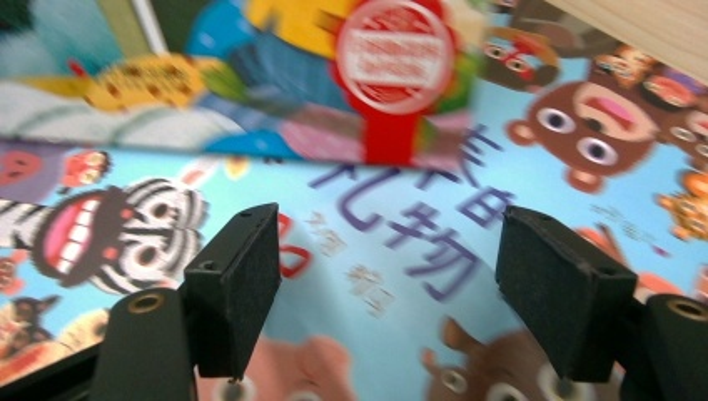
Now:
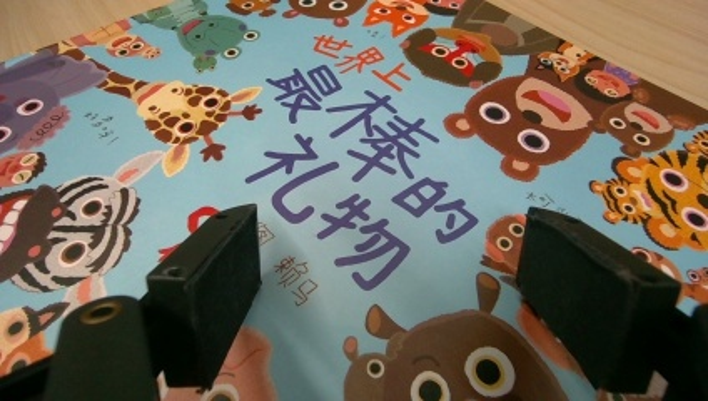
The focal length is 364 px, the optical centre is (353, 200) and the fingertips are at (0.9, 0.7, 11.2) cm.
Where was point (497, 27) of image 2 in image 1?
[553, 27]
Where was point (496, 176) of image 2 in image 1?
[561, 187]
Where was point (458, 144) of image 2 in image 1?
[520, 152]
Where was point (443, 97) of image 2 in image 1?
[501, 102]
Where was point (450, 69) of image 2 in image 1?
[506, 71]
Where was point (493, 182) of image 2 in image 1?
[558, 194]
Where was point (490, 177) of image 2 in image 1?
[554, 189]
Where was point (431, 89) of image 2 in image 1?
[489, 92]
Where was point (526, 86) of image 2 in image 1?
[586, 91]
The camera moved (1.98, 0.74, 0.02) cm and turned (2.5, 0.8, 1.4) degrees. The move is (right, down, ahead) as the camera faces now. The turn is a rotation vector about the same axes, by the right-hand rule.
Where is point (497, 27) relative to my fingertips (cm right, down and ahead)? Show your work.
Same point in image 1: (553, 27)
Lens distortion: small
With the camera's turn undone = (553, 27) rotated by (-2.5, -0.8, -1.4) degrees = (539, 43)
Disparity in x = 539 - 497 = 42 px
Pixels from centre = 539 - 353 = 186 px
Depth = (focal length × move right - pixels from centre × move ahead) / disparity = (364 × 1.98 - 186 × 0.02) / 42 = (720.72 - 3.72) / 42 = 717 / 42 = 17.1 cm
Right of the camera = (x - centre x) × depth / focal length = (497 - 353) × 17.1 / 364 = 6.8 cm
Down from the camera = (y - centre y) × depth / focal length = (27 - 200) × 17.1 / 364 = -8.1 cm
Offset = (right, down, depth) - fingertips = (6.8, -8.1, 17.1) - (0.9, 0.7, 11.2) = (5.9, -8.8, 5.9) cm
If I closed now, would that point be between the fingertips? no
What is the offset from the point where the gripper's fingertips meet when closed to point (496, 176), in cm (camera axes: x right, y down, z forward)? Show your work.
Same point in image 1: (561, 187)
Lens distortion: small
With the camera's turn undone = (561, 187) rotated by (-2.5, -0.8, -1.4) degrees = (554, 198)
Disparity in x = 554 - 496 = 58 px
Pixels from centre = 554 - 353 = 201 px
Depth = (focal length × move right - pixels from centre × move ahead) / disparity = (364 × 1.98 - 201 × 0.02) / 58 = (720.72 - 4.02) / 58 = 716.7 / 58 = 12.4 cm
Right of the camera = (x - centre x) × depth / focal length = (496 - 353) × 12.4 / 364 = 4.9 cm
Down from the camera = (y - centre y) × depth / focal length = (176 - 200) × 12.4 / 364 = -0.8 cm
Offset = (right, down, depth) - fingertips = (4.9, -0.8, 12.4) - (0.9, 0.7, 11.2) = (4.0, -1.5, 1.2) cm
If I closed now, would that point be between the fingertips? no
